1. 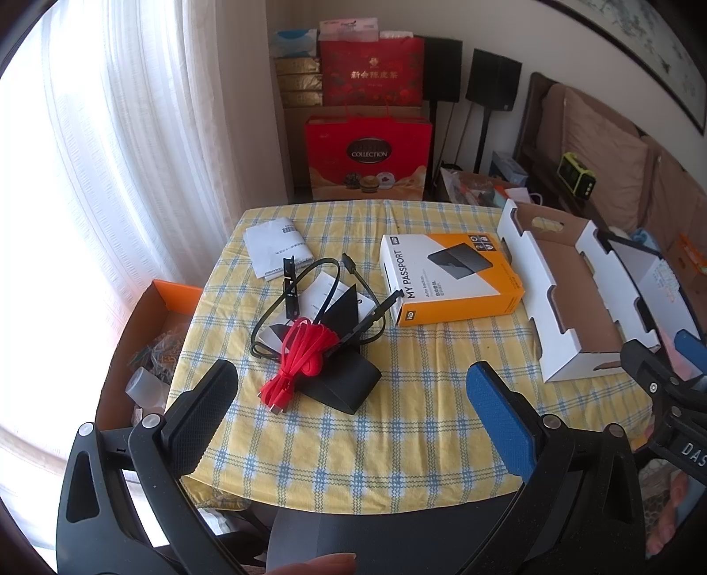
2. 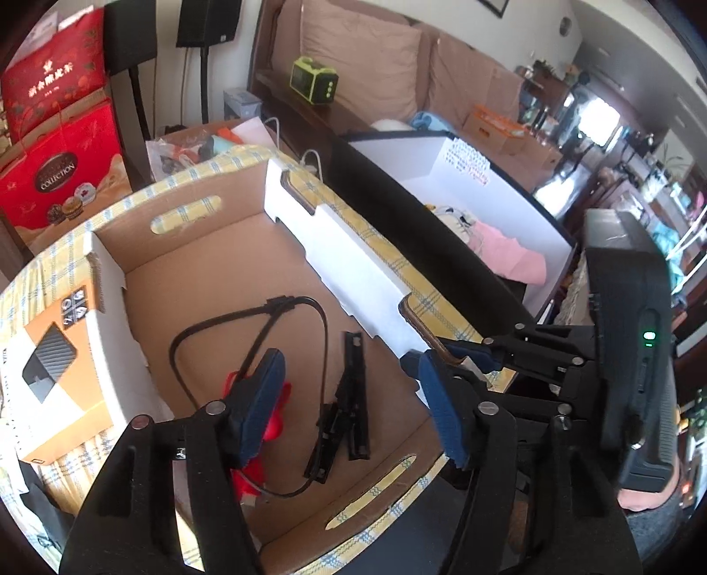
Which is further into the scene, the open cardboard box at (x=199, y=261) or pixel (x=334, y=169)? pixel (x=334, y=169)
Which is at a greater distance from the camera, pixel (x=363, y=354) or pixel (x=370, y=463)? pixel (x=363, y=354)
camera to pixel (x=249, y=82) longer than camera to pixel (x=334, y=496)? yes
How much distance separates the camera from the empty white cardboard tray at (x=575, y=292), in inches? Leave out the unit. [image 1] 11.7
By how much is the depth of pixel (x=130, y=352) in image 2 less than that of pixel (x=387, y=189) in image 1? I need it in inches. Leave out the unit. 24.0
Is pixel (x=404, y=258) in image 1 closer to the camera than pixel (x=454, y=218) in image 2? yes
